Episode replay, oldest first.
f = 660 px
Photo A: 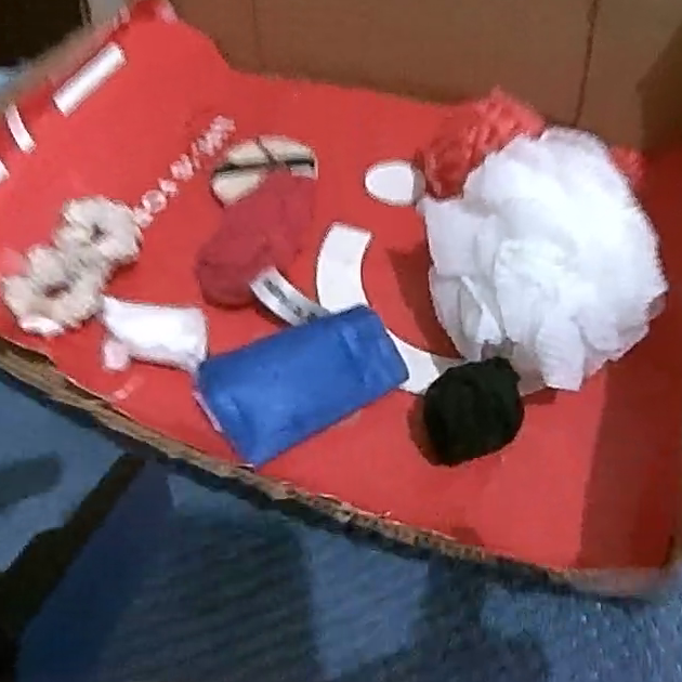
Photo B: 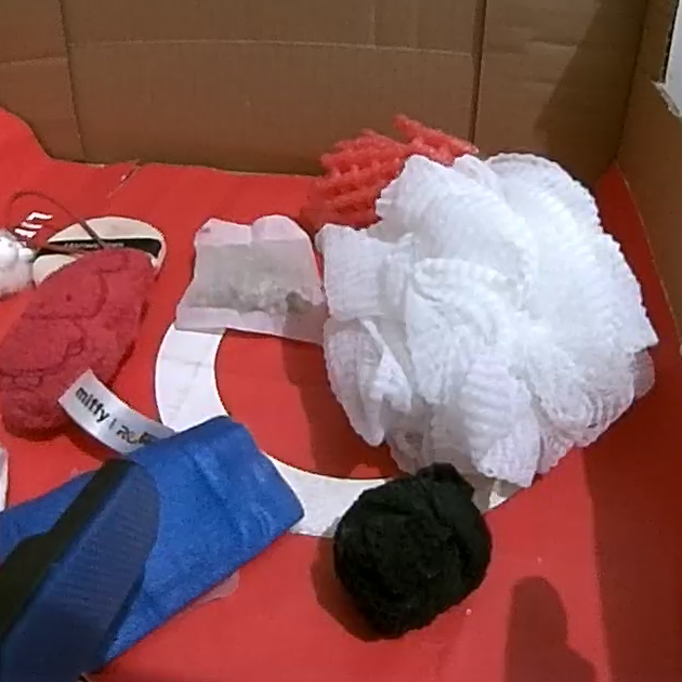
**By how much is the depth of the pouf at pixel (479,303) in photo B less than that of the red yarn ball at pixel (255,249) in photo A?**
4.3 inches.

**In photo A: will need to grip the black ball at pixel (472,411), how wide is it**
Around 1.4 inches.

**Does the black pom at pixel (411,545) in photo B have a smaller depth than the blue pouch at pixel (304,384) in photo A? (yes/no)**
Yes.

